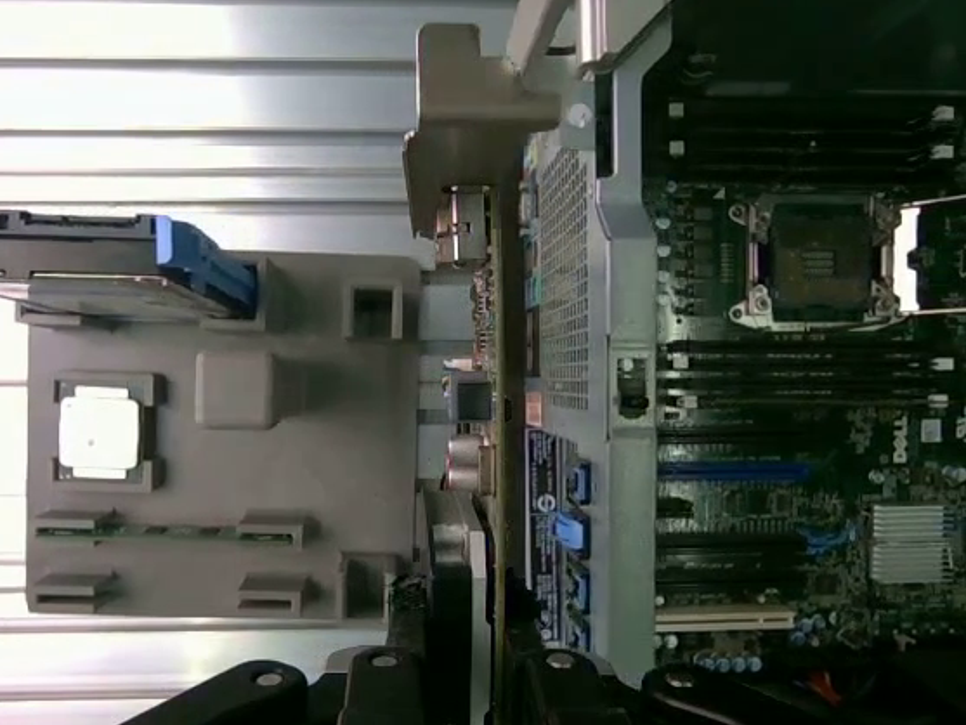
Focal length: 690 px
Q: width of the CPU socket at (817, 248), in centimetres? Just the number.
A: 8.3
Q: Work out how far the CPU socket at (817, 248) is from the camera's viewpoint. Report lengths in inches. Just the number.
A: 14.9
